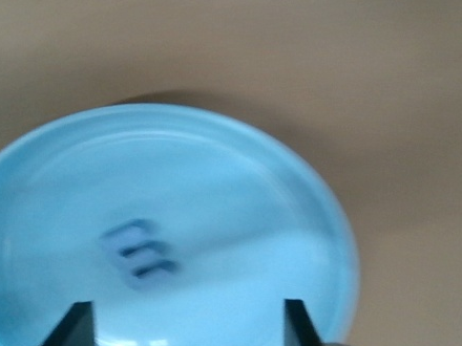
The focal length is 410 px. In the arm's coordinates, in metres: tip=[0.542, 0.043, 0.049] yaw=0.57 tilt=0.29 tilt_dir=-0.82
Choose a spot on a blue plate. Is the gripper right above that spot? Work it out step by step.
Blue plate: at (168, 215)
Where the gripper would land: (189, 243)
Offset right in the image ≈ -0.010 m
Offset up in the image ≈ 0.017 m
Image right, in the arm's axes = (cos(yaw), sin(yaw)) = (cos(0.57), sin(0.57)) = (0.842, 0.540)
Image up, in the arm's axes = (-sin(yaw), cos(yaw)) = (-0.540, 0.842)
Move = offset right · image right + offset up · image up = -0.010 · (0.842, 0.540) + 0.017 · (-0.540, 0.842) = (-0.018, 0.009) m
Goal = tip + move = (0.542, 0.043) + (-0.018, 0.009) = (0.524, 0.052) m
Distance to move = √((-0.018)² + 0.009²) = 0.02012 m
Lined up (within 0.02 m)? 0.02012 ≥ 0.02, so no
